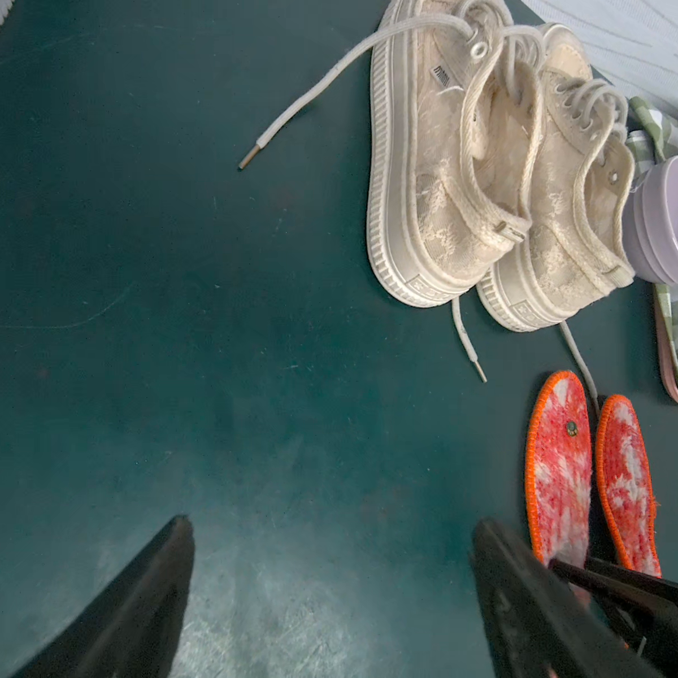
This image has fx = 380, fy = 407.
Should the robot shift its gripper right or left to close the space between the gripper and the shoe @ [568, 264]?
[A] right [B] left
[A]
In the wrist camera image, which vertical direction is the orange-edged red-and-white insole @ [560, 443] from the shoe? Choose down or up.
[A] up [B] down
[B]
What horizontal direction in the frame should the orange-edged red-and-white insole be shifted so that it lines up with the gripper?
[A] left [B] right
[A]
